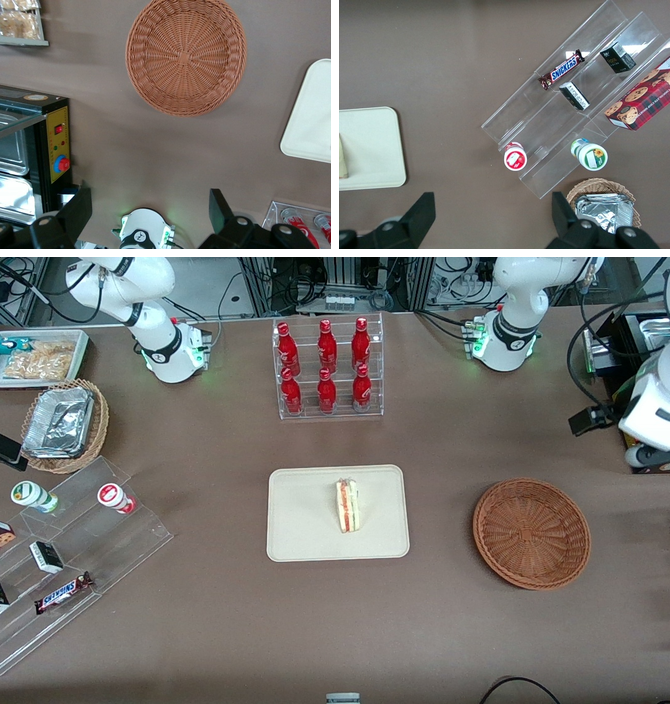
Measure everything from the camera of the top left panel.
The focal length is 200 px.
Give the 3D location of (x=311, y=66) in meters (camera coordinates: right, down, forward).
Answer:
(0.354, -0.148, 0.490)

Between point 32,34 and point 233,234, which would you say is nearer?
point 233,234

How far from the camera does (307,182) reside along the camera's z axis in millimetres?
601

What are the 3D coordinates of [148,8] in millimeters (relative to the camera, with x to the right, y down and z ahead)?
(-43, -273, 458)

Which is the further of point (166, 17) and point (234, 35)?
point (166, 17)

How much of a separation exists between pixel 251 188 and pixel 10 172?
0.746 m

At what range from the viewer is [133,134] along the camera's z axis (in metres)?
0.641

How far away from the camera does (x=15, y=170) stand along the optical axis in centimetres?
59.8

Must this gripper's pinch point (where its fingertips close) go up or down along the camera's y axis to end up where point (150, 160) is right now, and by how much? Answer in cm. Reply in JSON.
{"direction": "down", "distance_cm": 5.7}

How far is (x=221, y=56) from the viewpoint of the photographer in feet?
1.671

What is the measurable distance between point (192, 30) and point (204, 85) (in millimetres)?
140

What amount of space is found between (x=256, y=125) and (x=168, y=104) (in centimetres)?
25.7

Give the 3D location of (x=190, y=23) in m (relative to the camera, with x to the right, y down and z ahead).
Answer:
(0.057, -0.256, 0.494)

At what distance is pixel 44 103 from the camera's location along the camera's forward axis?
544 mm

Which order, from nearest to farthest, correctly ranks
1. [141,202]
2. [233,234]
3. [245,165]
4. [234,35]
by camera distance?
1. [233,234]
2. [234,35]
3. [245,165]
4. [141,202]

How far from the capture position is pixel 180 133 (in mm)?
614

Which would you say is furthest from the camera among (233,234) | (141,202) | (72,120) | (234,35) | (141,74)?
(141,202)

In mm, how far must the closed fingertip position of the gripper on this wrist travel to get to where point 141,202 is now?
615

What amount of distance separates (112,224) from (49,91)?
549mm

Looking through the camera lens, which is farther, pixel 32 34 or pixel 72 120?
pixel 72 120

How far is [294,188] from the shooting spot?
61.5 centimetres

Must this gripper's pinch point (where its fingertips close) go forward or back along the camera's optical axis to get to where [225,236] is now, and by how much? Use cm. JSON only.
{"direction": "back", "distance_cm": 7.3}

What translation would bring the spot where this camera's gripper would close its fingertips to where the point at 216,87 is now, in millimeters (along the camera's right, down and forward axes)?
(142, -159, 367)

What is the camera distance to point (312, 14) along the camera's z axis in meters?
0.459

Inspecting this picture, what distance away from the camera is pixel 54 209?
655 millimetres

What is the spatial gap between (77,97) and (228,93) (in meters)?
0.453

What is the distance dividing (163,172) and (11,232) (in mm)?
582
